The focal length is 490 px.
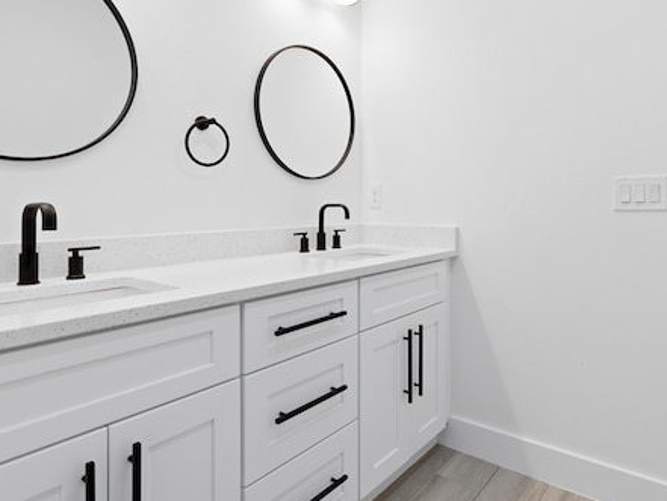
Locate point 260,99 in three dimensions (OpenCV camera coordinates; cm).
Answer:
(-29, -61, 197)

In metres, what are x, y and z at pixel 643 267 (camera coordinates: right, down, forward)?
(1.08, 0.06, 1.61)

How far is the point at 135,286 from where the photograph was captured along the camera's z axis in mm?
1439

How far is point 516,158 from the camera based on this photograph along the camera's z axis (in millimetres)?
1884

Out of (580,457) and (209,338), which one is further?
(580,457)

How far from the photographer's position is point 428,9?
211 cm

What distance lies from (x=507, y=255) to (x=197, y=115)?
1.31m

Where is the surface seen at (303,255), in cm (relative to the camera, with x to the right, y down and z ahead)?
(-12, 2, 200)

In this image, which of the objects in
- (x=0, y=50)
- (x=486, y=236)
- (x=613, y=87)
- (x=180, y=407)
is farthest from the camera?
(x=486, y=236)

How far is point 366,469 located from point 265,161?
47.6 inches

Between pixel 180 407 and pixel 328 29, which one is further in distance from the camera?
pixel 328 29

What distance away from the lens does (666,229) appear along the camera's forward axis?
1.55 m

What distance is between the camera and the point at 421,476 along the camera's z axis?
198cm

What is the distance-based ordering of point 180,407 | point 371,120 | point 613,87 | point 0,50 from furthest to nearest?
point 371,120 → point 613,87 → point 0,50 → point 180,407

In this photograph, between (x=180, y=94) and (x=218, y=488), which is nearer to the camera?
(x=218, y=488)

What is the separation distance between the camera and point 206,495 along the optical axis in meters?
1.17

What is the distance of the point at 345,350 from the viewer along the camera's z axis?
1.52 metres

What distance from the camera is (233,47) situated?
187cm

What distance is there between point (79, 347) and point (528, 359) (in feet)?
5.25

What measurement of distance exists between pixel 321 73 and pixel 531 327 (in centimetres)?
144

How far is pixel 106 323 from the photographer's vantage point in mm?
974

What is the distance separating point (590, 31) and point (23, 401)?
6.44 ft

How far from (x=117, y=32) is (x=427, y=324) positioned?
1.47 meters
